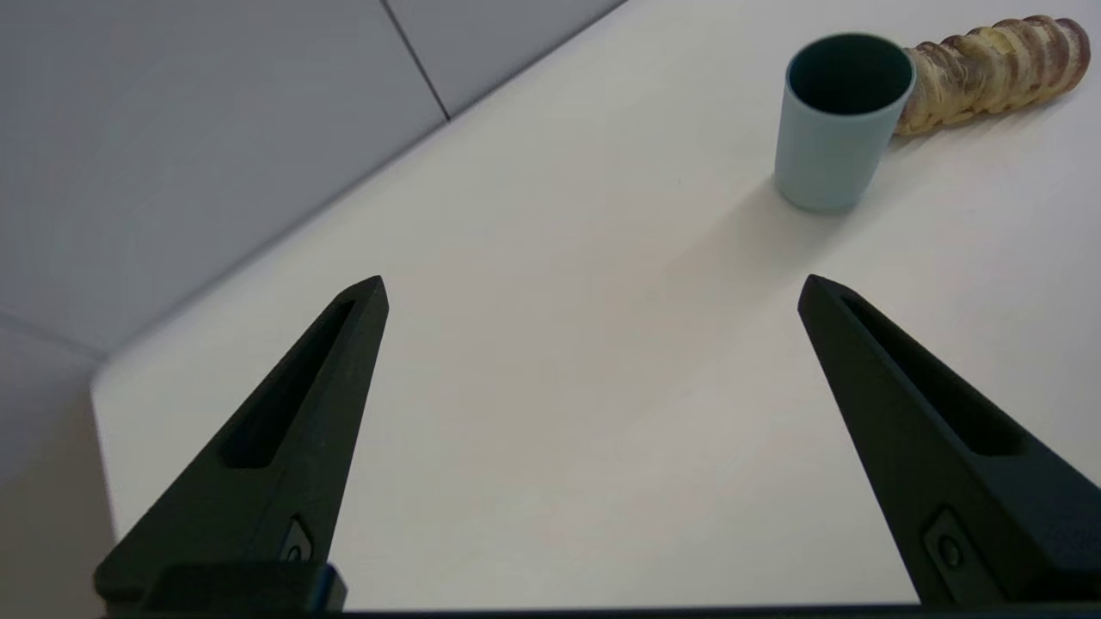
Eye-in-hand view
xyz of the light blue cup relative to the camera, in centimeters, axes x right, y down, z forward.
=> [19.3, -16.3, 36.5]
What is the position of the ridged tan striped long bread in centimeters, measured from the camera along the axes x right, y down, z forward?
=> [30.3, -17.2, 38.2]
